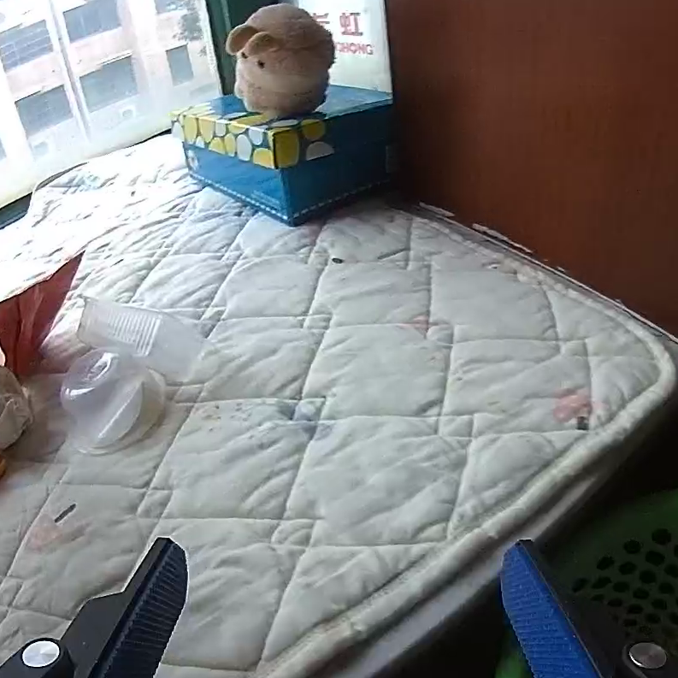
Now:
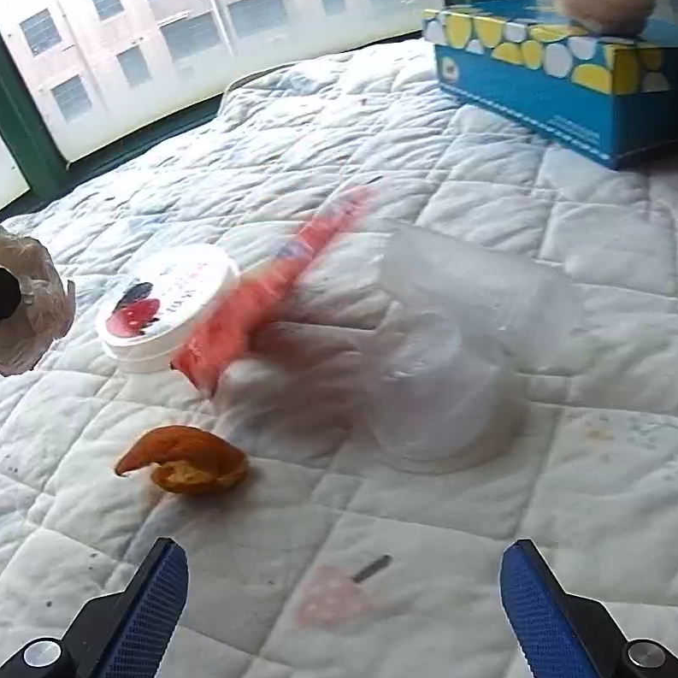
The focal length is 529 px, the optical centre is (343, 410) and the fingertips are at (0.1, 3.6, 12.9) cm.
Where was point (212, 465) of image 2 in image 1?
out of view
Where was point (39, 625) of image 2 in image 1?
out of view
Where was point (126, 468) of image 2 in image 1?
out of view
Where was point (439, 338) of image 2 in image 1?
[101, 370]
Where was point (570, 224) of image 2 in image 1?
[239, 276]
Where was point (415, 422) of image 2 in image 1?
[95, 424]
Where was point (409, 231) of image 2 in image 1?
[94, 303]
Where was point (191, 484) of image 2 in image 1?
out of view
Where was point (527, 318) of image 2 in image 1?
[154, 350]
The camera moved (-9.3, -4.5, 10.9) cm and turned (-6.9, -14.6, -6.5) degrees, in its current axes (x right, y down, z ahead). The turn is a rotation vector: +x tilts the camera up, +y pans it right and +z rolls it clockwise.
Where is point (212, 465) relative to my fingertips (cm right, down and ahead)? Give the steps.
Match in image 1: out of view, so can't triangulate
Depth ≈ 20.0 cm
Right of the camera = (x - centre x) × depth / focal length = (212 - 343) × 20.0 / 529 = -5.0 cm
Down from the camera = (y - centre y) × depth / focal length = (465 - 410) × 20.0 / 529 = 2.1 cm
Offset = (right, down, depth) - fingertips = (-5.0, 2.1, 20.0) - (0.1, 3.6, 12.9) = (-5.1, -1.5, 7.1) cm
Is that point where the fingertips would close? no
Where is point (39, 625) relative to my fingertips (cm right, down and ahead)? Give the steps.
Match in image 1: out of view, so can't triangulate
Depth ≈ 18.9 cm
Right of the camera ≈ -13.3 cm
Down from the camera ≈ 9.4 cm
Offset = (right, down, depth) - fingertips = (-13.3, 9.4, 18.9) - (0.1, 3.6, 12.9) = (-13.4, 5.8, 6.0) cm
Is that point where the fingertips would close? no
